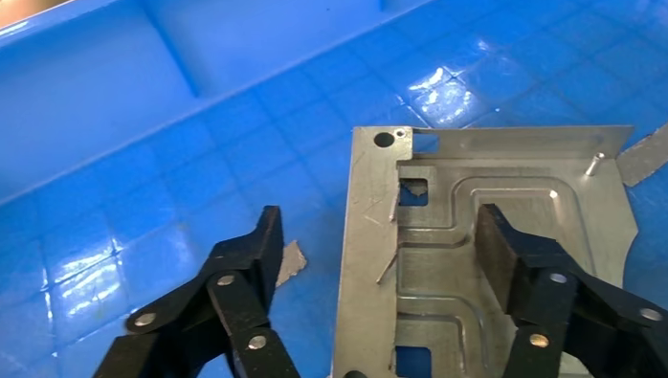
the spot at pixel column 162, row 218 distance from viewpoint: 27.4 cm
the spot at pixel column 330, row 287 camera range: 22.4 cm
the spot at pixel column 296, row 173 or the spot at pixel column 316, row 341 farther away: the spot at pixel column 296, row 173
depth to the spot at pixel column 284, row 165: 28.2 cm
the spot at pixel column 599, row 95 camera depth: 27.1 cm
the spot at pixel column 464, row 46 depth value: 32.2 cm
Euclidean the spot at pixel column 330, row 287–the spot at pixel column 162, row 218: 12.5 cm
